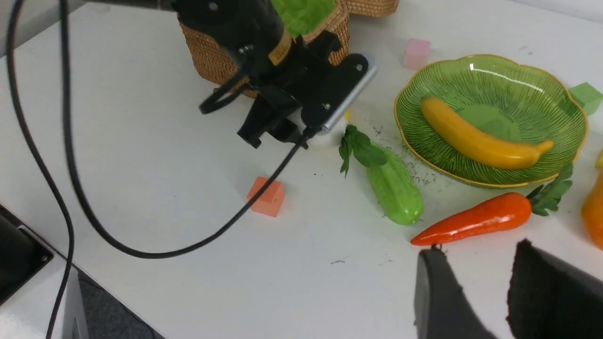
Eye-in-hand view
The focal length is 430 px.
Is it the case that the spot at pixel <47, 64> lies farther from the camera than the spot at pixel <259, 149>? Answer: Yes
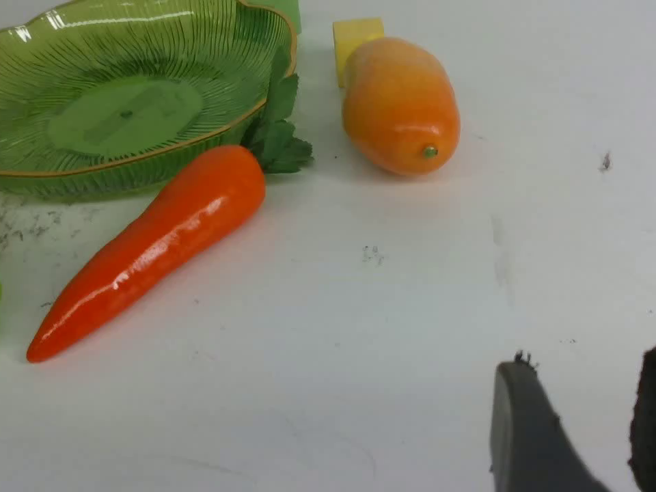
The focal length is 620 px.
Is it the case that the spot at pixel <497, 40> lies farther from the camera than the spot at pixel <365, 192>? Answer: Yes
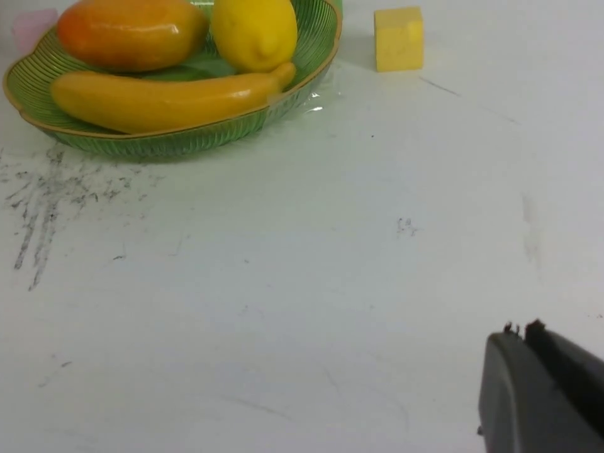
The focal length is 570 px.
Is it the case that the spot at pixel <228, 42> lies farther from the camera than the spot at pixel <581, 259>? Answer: Yes
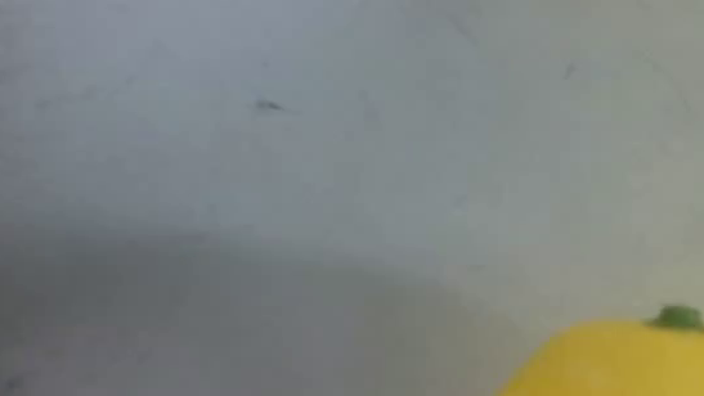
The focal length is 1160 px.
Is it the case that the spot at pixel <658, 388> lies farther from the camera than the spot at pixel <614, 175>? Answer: No
